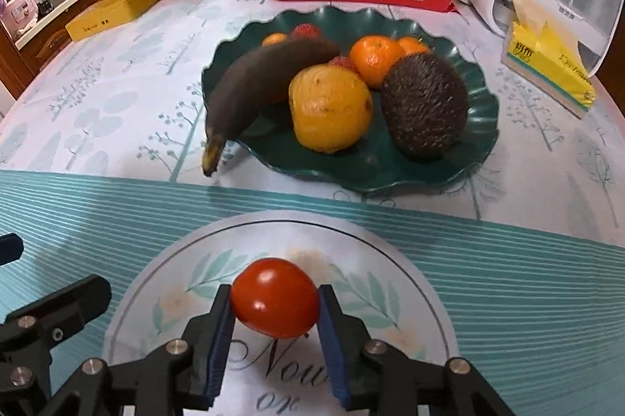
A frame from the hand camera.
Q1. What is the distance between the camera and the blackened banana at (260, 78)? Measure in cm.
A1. 14.9 cm.

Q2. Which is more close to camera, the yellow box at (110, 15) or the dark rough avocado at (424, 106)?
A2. The dark rough avocado.

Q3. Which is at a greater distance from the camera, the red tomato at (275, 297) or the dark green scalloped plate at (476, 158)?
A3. The dark green scalloped plate.

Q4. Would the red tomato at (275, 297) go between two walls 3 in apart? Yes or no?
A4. Yes.

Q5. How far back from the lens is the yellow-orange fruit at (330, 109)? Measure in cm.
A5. 14.3 cm.

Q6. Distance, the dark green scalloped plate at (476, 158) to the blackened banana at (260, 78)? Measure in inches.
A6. 5.6 in.

